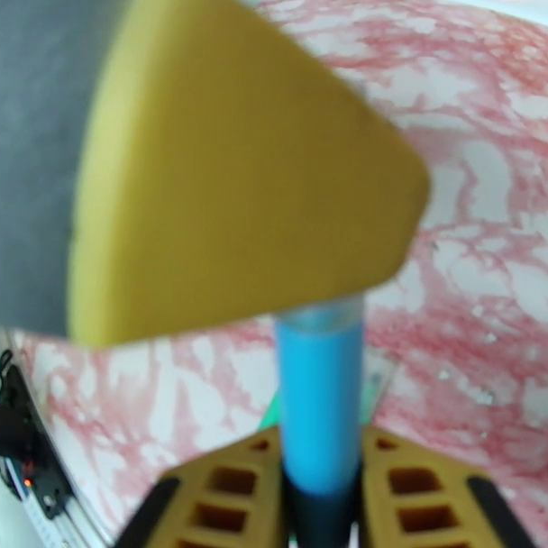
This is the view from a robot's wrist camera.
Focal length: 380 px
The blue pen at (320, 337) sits 5.3 cm from the gripper's fingertips.
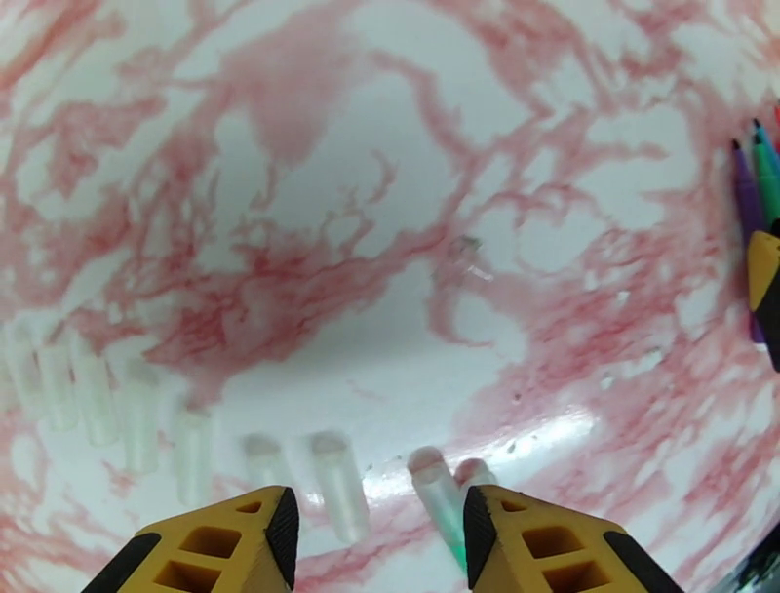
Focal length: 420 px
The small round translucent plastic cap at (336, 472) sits 6.5 cm from the gripper's fingertips.
